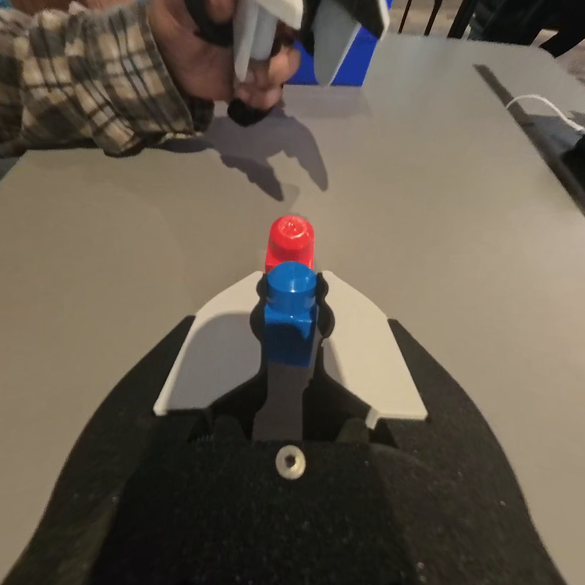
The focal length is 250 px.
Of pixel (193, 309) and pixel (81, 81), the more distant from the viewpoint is pixel (81, 81).
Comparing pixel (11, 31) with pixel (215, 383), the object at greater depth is pixel (11, 31).
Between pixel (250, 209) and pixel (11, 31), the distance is 25.3 cm.
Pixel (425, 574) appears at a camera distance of 3.7 cm.
